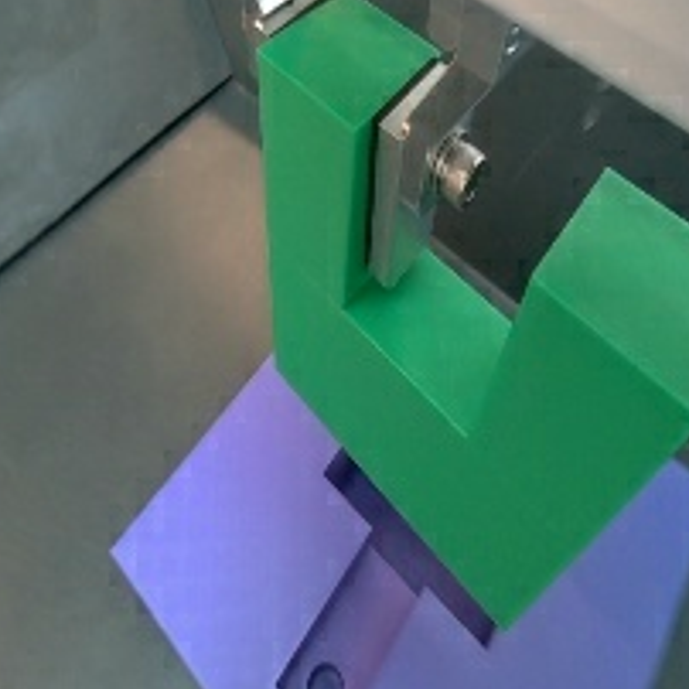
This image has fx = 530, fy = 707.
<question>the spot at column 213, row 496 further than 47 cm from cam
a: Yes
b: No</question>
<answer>b</answer>
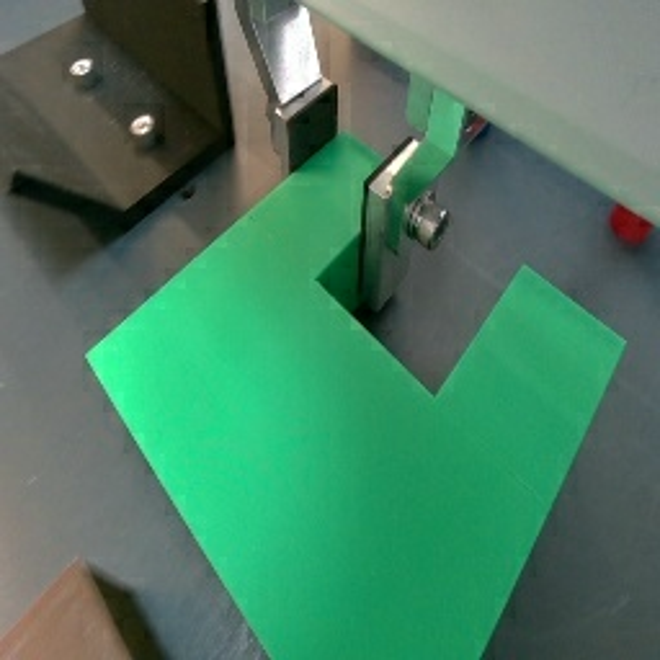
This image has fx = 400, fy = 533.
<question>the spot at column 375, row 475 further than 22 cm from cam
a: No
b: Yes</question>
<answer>a</answer>
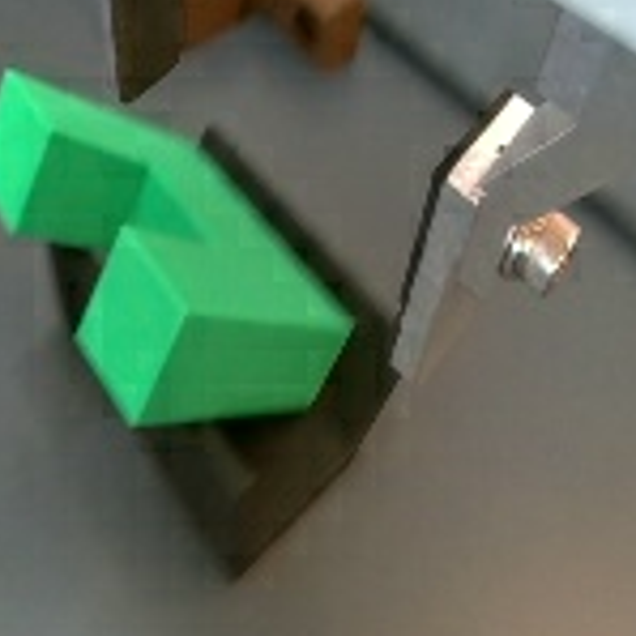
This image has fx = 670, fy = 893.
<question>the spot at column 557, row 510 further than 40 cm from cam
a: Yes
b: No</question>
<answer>b</answer>
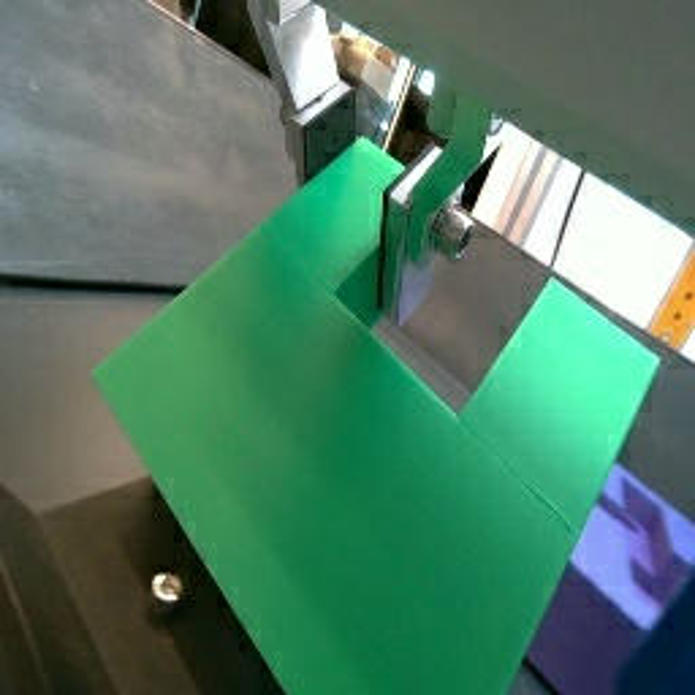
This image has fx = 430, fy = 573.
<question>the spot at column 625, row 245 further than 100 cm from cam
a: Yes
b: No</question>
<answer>b</answer>
